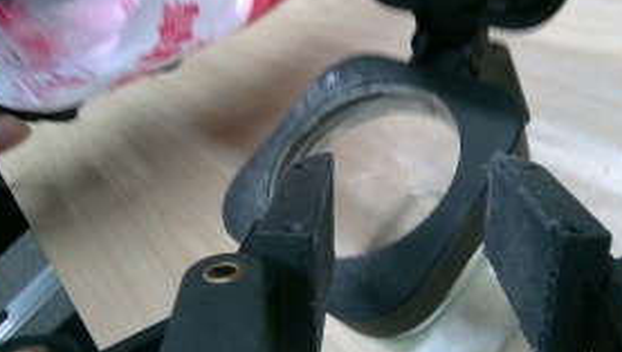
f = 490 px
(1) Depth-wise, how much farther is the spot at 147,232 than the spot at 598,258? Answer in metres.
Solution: ~0.228 m
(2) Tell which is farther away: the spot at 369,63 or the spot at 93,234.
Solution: the spot at 93,234
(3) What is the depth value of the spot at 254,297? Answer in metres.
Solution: ~0.066 m
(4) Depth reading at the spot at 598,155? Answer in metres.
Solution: ~0.185 m
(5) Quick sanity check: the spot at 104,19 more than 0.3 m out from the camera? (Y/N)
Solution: N
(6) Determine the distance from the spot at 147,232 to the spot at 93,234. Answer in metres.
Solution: ~0.045 m
